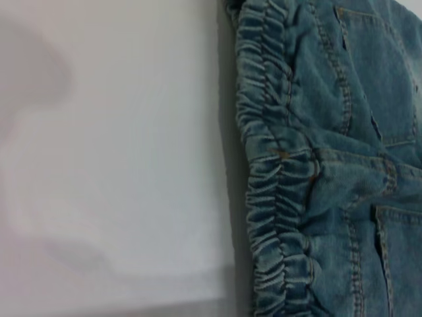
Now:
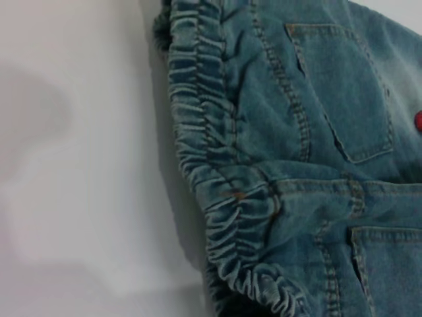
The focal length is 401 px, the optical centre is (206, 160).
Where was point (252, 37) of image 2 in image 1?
[307, 13]
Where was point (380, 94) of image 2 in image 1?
[410, 87]
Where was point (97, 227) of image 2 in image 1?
[167, 156]
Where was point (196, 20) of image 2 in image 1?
out of view
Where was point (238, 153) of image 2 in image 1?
[289, 114]
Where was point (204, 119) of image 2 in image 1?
[264, 77]
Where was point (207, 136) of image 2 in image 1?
[265, 93]
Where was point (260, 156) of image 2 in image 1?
[308, 122]
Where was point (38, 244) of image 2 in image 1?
[120, 160]
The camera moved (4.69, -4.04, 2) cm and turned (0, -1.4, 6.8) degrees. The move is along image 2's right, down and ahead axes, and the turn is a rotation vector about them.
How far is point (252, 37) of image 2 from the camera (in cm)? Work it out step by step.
In image 1: (307, 13)
Lens distortion: small
With the camera's turn undone = (307, 13) rotated by (0, 1.4, -6.8) degrees = (299, 1)
Parallax in x = 299 − 252 = 47 px
Pixels from centre = 299 − 206 = 93 px
Depth = (focal length × move right − pixels from centre × move ahead) / parallax = (401 × 4.69 − 93 × 2) / 47 = (1880.69 − 186) / 47 = 1694.69 / 47 = 36.1 cm
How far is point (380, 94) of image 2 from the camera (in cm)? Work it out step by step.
In image 1: (410, 87)
Lens distortion: small
With the camera's turn undone = (410, 87) rotated by (0, 1.4, -6.8) degrees = (412, 62)
Parallax in x = 412 − 380 = 32 px
Pixels from centre = 412 − 206 = 206 px
Depth = (focal length × move right − pixels from centre × move ahead) / parallax = (401 × 4.69 − 206 × 2) / 32 = (1880.69 − 412) / 32 = 1468.69 / 32 = 45.9 cm
